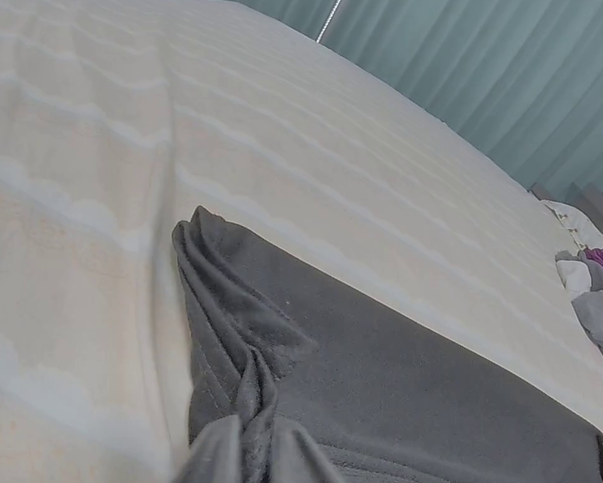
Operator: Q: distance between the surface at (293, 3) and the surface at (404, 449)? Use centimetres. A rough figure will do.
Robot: 162 centimetres
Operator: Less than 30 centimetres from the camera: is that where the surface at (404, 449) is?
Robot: yes
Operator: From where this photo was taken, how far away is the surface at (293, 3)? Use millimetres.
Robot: 1268 millimetres
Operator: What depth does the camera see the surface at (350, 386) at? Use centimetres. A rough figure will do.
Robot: 14 centimetres
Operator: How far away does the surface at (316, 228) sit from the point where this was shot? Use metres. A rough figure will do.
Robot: 0.22 metres
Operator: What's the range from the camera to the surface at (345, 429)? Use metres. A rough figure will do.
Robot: 0.13 metres
